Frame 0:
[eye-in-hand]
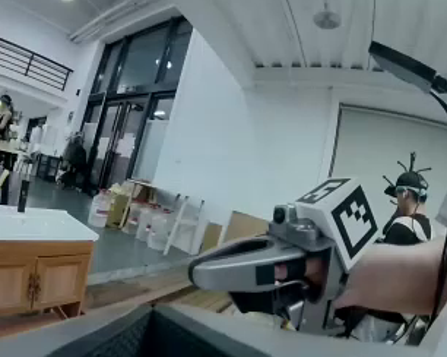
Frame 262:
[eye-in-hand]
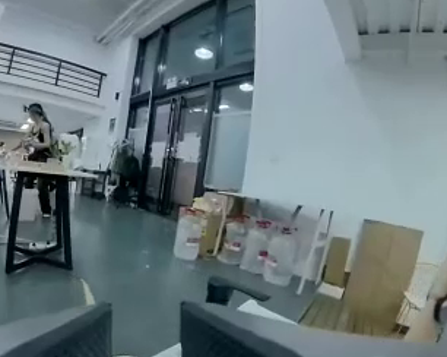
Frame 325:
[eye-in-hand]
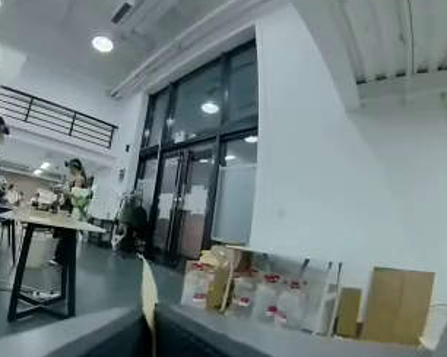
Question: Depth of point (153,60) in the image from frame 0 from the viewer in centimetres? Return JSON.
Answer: {"answer_cm": 479}

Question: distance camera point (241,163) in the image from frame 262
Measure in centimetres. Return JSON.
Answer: {"answer_cm": 353}

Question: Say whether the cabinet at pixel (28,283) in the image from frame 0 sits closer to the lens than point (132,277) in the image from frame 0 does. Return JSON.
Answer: {"answer": true}

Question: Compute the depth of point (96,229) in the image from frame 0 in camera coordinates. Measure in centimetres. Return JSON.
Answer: {"answer_cm": 255}

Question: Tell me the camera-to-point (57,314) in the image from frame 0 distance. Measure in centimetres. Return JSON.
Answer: {"answer_cm": 98}

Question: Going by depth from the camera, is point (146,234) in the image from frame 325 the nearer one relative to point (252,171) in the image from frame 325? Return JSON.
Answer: {"answer": false}

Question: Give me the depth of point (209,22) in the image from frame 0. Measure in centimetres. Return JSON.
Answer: {"answer_cm": 203}

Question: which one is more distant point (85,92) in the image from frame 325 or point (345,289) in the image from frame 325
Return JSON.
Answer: {"answer": "point (85,92) in the image from frame 325"}

